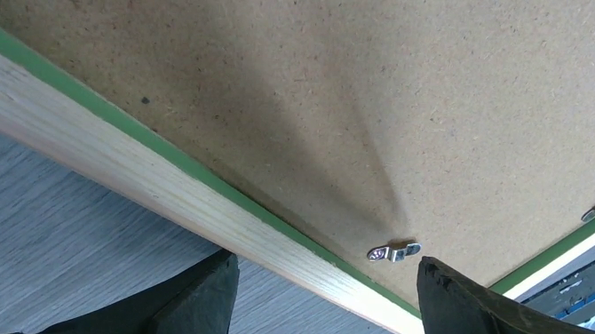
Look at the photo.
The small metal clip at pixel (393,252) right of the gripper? Yes
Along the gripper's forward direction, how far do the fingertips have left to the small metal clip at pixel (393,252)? Estimated 2.1 centimeters.
